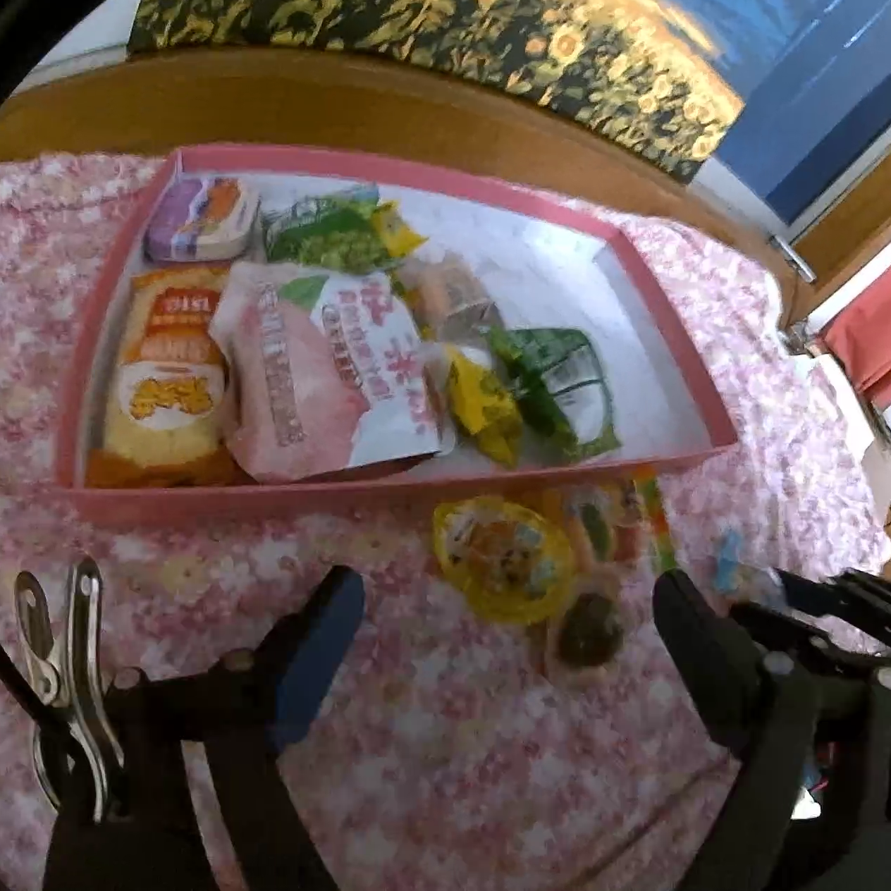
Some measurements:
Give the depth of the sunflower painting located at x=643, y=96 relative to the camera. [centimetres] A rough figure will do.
The sunflower painting located at x=643, y=96 sits about 25 centimetres away.
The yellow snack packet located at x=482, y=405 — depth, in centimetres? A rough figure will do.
Estimated at 14 centimetres.
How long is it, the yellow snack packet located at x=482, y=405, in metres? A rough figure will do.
About 0.04 metres, I think.
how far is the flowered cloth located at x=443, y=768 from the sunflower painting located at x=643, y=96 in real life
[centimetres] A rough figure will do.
~44 centimetres
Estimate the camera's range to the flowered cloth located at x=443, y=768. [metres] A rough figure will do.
Approximately 0.10 metres.
